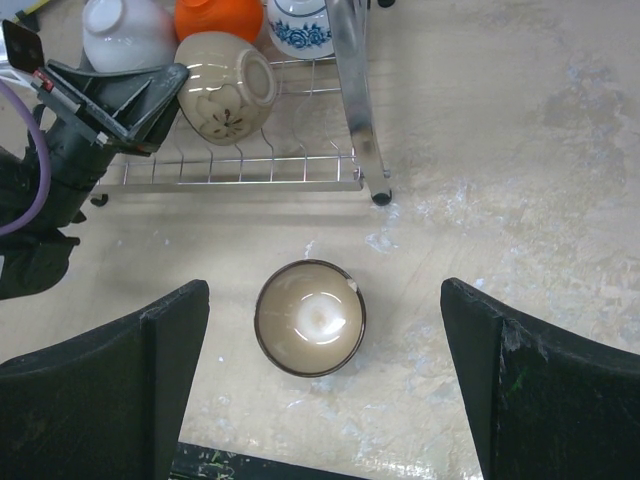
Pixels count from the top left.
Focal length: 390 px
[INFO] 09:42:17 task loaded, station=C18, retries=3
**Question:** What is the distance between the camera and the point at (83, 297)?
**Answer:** Approximately 512 millimetres.

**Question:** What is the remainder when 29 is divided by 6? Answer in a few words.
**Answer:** The remainder is 5

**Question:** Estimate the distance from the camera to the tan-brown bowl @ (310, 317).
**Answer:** Approximately 429 millimetres.

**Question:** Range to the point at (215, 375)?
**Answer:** Approximately 452 millimetres.

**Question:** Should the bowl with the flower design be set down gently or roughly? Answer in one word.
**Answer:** Gently

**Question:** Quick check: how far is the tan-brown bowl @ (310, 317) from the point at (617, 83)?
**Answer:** Approximately 415 millimetres.

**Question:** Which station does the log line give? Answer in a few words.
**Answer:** Station C18

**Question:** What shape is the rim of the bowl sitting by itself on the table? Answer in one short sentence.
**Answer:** The rim is round.

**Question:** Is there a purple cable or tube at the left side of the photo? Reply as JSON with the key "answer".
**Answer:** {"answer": "yes"}

